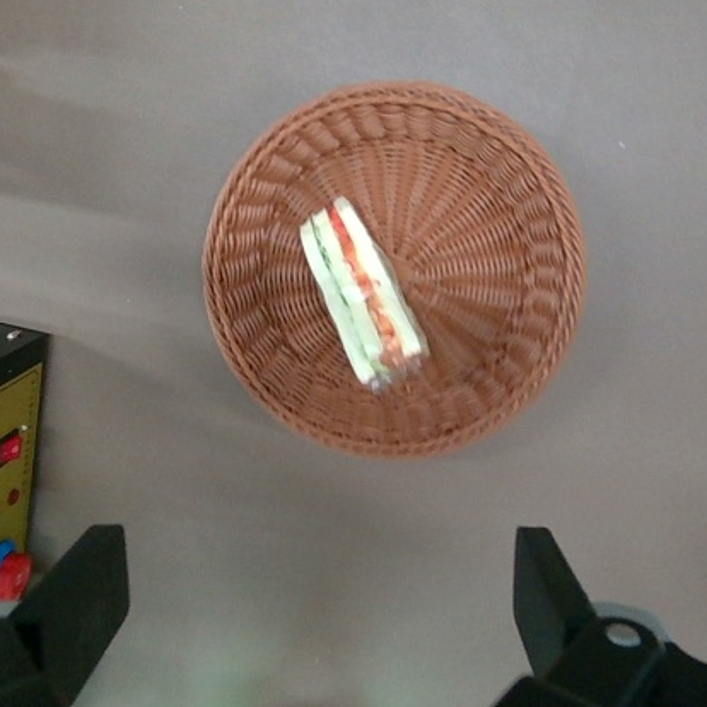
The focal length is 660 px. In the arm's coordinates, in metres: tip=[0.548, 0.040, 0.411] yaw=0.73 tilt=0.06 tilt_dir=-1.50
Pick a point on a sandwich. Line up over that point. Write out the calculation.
Sandwich: at (362, 291)
Spot straight below the gripper: (371, 305)
Offset right in the image ≈ -0.007 m
Offset up in the image ≈ 0.009 m
Image right, in the arm's axes = (cos(yaw), sin(yaw)) = (cos(0.73), sin(0.73)) = (0.745, 0.667)
Image up, in the arm's axes = (-sin(yaw), cos(yaw)) = (-0.667, 0.745)
Move = offset right * image right + offset up * image up = -0.007 * (0.745, 0.667) + 0.009 * (-0.667, 0.745) = (-0.011, 0.002) m
New position = tip + move = (0.548, 0.040) + (-0.011, 0.002) = (0.537, 0.042) m
Length of the move = sqrt((-0.011)^2 + 0.002^2) = 0.011 m
Lined up before moving (within 0.02 m)? 0.011 < 0.02, so yes
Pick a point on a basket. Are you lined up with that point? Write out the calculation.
Basket: at (508, 248)
Spot straight below the gripper: (371, 305)
Offset right in the image ≈ 0.108 m
Offset up in the image ≈ 0.031 m
Image right, in the arm's axes = (cos(yaw), sin(yaw)) = (cos(0.73), sin(0.73)) = (0.745, 0.667)
Image up, in the arm's axes = (-sin(yaw), cos(yaw)) = (-0.667, 0.745)
Move = offset right * image right + offset up * image up = 0.108 * (0.745, 0.667) + 0.031 * (-0.667, 0.745) = (0.060, 0.095) m
New position = tip + move = (0.548, 0.040) + (0.060, 0.095) = (0.608, 0.135) m
Length of the move = sqrt(0.060^2 + 0.095^2) = 0.112 m
Lined up (within 0.02 m)? 0.112 >= 0.02, so no
